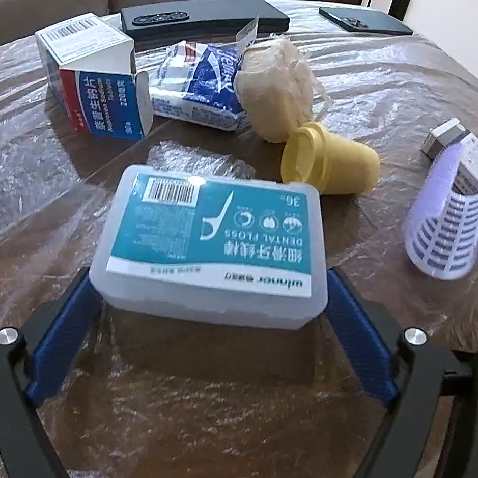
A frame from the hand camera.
If the photo is rotated 180 degrees, on which side of the blue-white packet seen at 195,84 does the crumpled beige wad appear, left or right?
Left
If the column index for the blue-white packet seen at 195,84 were accidentally copied from the crumpled beige wad, would it be too small or too large, with columns numbered left to right?
Too large
